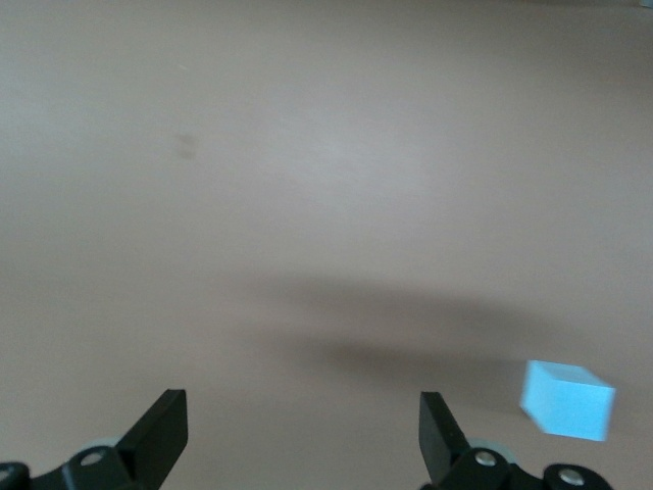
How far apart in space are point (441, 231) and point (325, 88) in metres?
0.212

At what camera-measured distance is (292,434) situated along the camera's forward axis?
1.667 feet

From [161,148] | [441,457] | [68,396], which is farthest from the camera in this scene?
[68,396]

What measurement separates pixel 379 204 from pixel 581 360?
1.007ft

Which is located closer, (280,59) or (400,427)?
(280,59)

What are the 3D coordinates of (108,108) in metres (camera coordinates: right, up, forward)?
(-0.268, 0.170, 0.475)

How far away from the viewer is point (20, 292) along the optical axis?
1.690 ft

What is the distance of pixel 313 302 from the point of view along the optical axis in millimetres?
487

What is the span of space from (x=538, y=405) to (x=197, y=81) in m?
0.545

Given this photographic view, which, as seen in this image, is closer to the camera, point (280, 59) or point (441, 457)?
point (441, 457)

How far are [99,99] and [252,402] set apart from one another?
420 mm

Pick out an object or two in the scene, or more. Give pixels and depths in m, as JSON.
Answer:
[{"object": "blue block", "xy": [568, 401], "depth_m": 0.418}]

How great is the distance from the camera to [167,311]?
502mm

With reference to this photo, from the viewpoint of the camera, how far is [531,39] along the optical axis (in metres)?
0.428

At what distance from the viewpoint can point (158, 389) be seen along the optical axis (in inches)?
20.29

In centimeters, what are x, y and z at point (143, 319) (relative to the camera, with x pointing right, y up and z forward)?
(-24.0, -8.9, 50.6)

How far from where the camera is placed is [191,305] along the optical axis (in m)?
0.499

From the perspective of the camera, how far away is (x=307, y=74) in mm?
452
